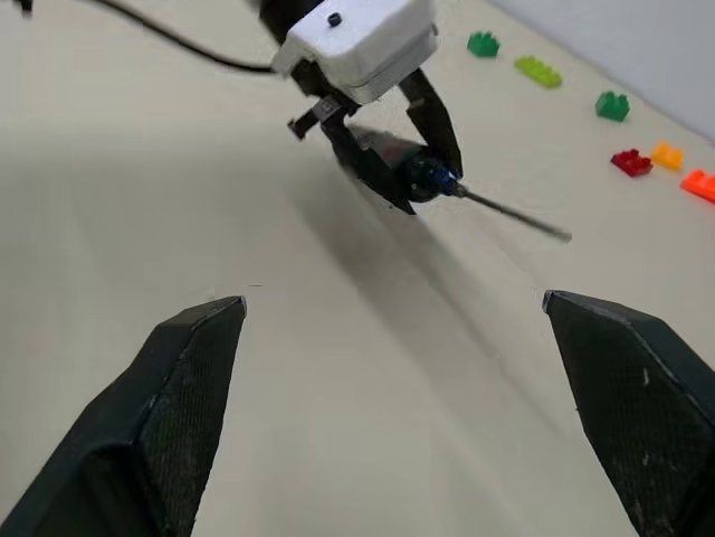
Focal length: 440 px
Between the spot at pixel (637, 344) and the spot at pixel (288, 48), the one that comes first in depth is the spot at pixel (637, 344).
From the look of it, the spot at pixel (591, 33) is 627 mm from the camera.
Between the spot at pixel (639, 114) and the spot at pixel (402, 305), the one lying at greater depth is the spot at pixel (639, 114).
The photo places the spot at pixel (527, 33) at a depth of 680 mm.
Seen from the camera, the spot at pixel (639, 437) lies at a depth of 69 mm.
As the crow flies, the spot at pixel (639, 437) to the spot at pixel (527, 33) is 763 mm.
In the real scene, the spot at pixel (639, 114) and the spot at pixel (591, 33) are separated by 161 mm, point to point.
